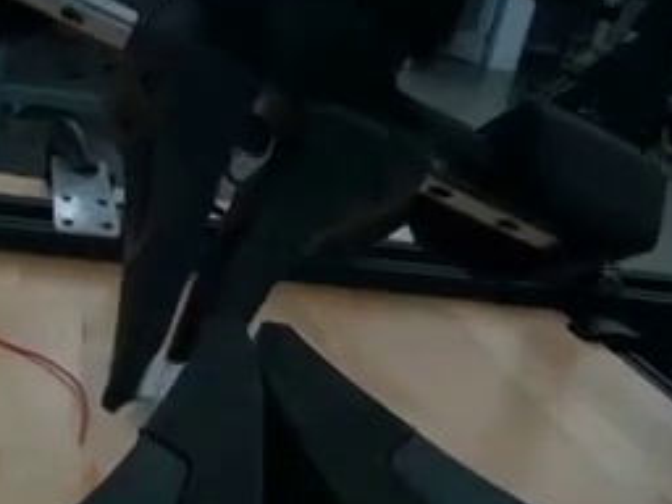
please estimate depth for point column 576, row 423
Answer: Around 58.0 cm.
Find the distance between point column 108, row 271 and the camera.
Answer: Point column 108, row 271 sits about 61.1 cm away.
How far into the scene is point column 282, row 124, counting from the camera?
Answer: I'd say 19.7 cm.
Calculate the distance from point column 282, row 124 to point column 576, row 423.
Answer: The distance is about 43.8 cm.
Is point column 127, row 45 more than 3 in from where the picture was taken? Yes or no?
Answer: yes
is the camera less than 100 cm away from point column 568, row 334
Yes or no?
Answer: yes
